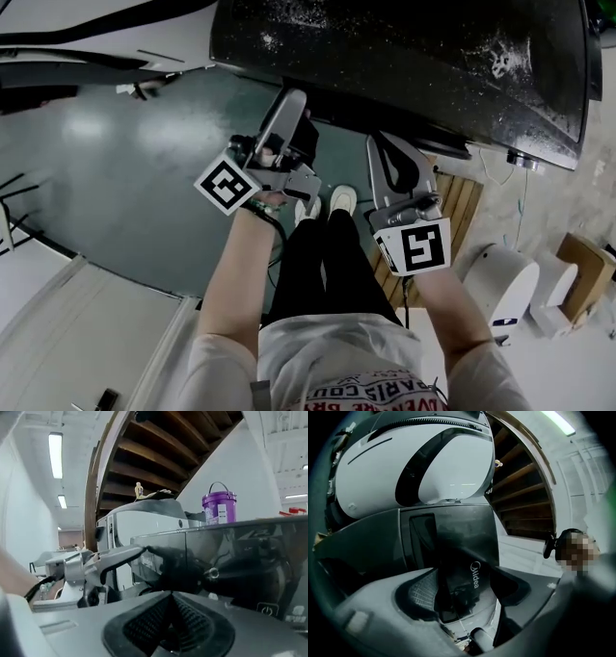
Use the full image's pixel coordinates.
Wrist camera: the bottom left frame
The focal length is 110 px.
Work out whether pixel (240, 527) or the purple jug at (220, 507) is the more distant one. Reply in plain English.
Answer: The purple jug at (220, 507), by depth.
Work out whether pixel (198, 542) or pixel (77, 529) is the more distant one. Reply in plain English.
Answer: Pixel (77, 529), by depth.
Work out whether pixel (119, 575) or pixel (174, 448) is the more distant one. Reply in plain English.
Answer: Pixel (174, 448), by depth.
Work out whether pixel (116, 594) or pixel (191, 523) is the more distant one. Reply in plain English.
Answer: Pixel (191, 523), by depth.
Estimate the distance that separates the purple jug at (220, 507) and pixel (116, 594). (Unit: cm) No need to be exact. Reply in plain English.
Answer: That's roughly 47 cm.
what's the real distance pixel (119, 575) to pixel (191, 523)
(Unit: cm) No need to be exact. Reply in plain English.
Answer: It comes to 81 cm.
